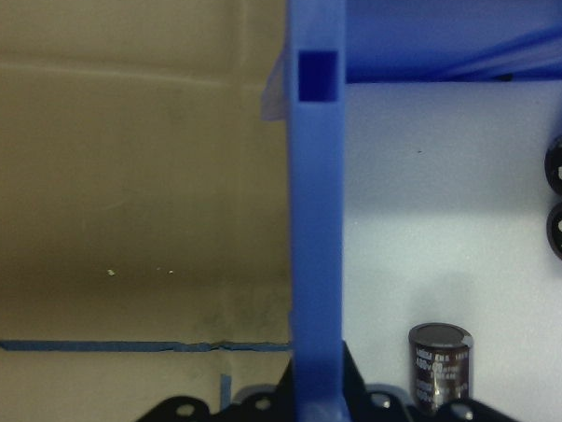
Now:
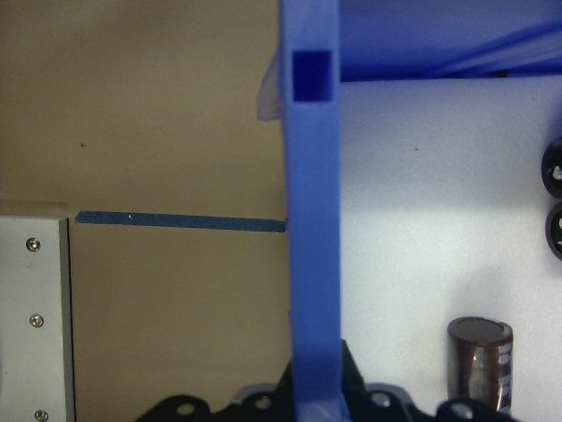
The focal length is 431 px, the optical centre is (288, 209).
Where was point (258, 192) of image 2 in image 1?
out of view
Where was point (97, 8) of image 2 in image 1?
out of view
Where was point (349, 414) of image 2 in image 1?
on the gripper
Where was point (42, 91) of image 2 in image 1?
out of view
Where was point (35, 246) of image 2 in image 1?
out of view
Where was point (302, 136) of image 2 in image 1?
moved
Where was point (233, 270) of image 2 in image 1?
out of view
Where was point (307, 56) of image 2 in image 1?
moved
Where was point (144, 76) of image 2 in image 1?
out of view
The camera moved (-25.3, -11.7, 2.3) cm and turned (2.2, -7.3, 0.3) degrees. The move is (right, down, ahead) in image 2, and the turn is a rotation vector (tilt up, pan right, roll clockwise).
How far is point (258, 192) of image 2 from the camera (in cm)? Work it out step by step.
Match in image 1: out of view, so can't triangulate
Depth by eye ≈ 33.6 cm
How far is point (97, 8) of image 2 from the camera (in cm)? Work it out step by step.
Match in image 1: out of view, so can't triangulate
Depth by eye ≈ 31.8 cm
